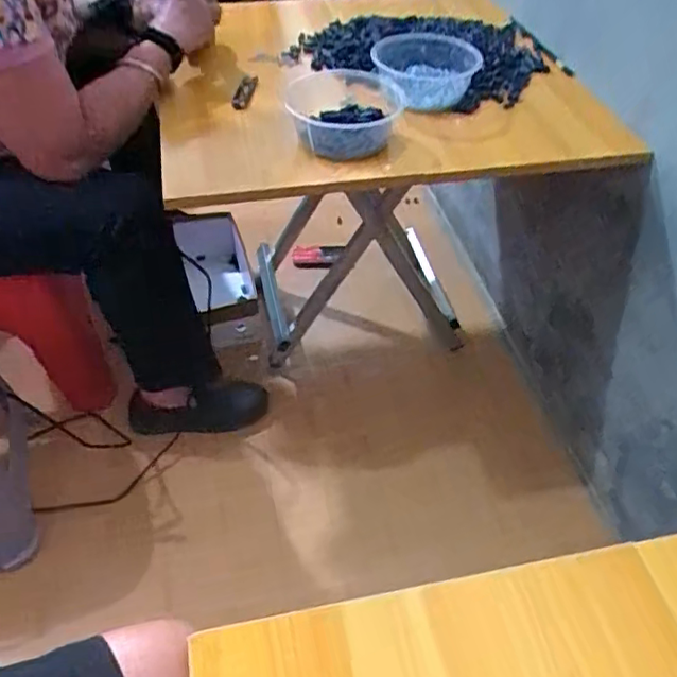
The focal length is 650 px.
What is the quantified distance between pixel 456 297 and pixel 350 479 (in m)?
0.743

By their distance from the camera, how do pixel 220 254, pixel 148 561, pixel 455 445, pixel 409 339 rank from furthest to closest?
pixel 220 254, pixel 409 339, pixel 455 445, pixel 148 561

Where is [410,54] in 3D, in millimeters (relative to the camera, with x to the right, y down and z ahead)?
(101, -399, 911)

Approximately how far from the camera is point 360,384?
1.275 meters

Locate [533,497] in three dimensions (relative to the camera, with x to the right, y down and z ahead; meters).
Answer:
(0.326, 0.266, 1.085)

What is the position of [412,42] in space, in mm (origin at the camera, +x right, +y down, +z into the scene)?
(103, -413, 905)

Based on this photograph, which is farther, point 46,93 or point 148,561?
point 148,561

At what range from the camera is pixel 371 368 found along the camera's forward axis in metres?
1.304

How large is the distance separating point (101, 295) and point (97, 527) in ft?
1.243

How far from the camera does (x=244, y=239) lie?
150.1cm

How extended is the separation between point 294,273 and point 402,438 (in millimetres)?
519

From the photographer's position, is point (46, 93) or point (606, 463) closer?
point (46, 93)

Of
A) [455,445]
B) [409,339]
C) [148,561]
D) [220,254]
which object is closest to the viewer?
[148,561]

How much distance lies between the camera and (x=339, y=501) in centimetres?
110.4

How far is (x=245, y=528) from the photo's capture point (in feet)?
3.441

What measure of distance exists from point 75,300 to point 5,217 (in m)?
0.176

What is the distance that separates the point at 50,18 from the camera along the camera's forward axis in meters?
0.930

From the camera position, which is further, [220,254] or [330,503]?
[220,254]

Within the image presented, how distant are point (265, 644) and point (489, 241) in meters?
1.294

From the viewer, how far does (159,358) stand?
1.156 metres

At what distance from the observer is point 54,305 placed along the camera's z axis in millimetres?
1096

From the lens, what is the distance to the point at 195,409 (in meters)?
1.184

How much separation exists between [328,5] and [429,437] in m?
0.771
